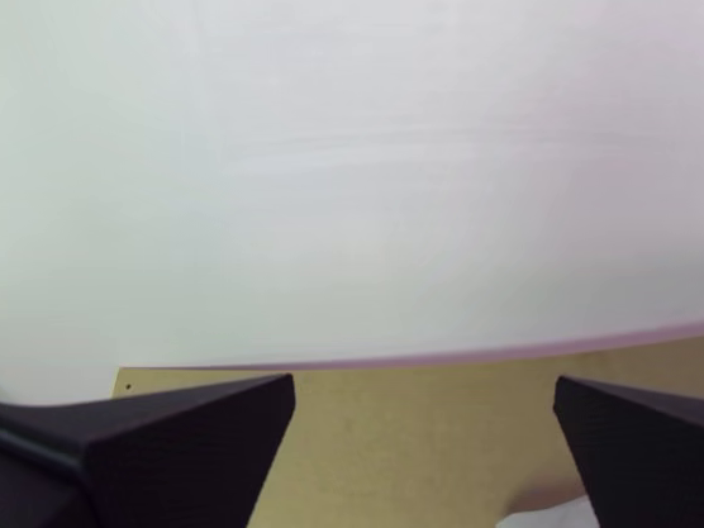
Q: Taking 0.6 metres as the threshold, is the surface at (x=495, y=375) beyond it from the camera?
A: No.
Q: Please report the distance between the lens and the surface at (x=377, y=319).
A: ~0.443 metres.
Q: i need the depth for the surface at (x=642, y=245)
A: ~0.362 metres.
Q: How far away does the surface at (x=509, y=241) sit from the point where this was shot?
A: ~0.364 metres.
Q: I want to know how far the surface at (x=652, y=510) is from the camera.
A: ~0.053 metres.
Q: I'm wondering how far the surface at (x=495, y=375) is from the surface at (x=377, y=319).
A: ~0.149 metres.
Q: Find the real distance, not the image one, between the surface at (x=642, y=245) and the surface at (x=489, y=348).
A: ~0.208 metres.
Q: What is the distance between the camera and the surface at (x=489, y=348)?
A: ~0.477 metres.
